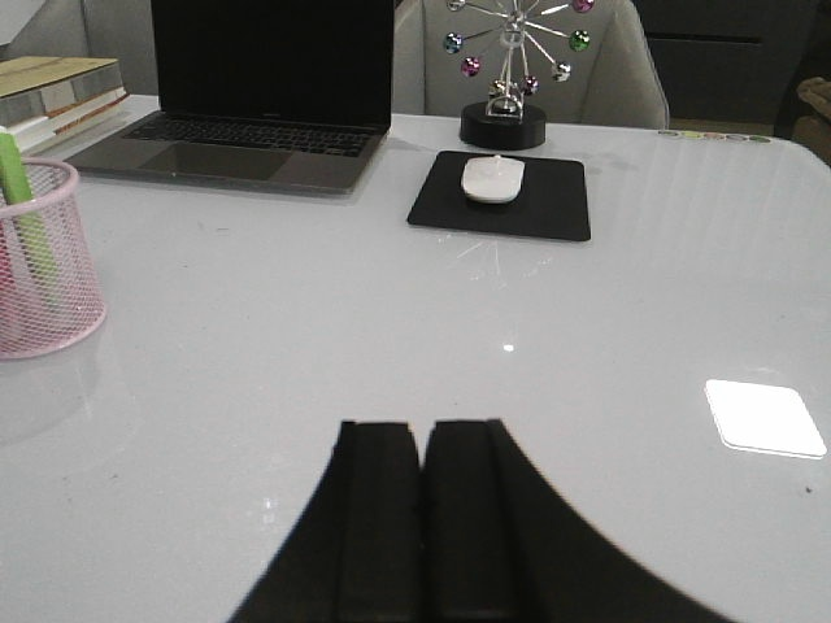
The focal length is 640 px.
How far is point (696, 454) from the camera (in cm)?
34.2
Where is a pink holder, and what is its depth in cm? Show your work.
Location: (53, 305)
Edges: (53, 161), (53, 351)
Size in pixels = 351 - 161 = 190 px
Real size: about 12.1 cm
Depth = focal length * real size / size in pixels = 640 * 12.1 / 190 = 40.8 cm
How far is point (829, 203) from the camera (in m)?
0.64
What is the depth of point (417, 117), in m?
0.86
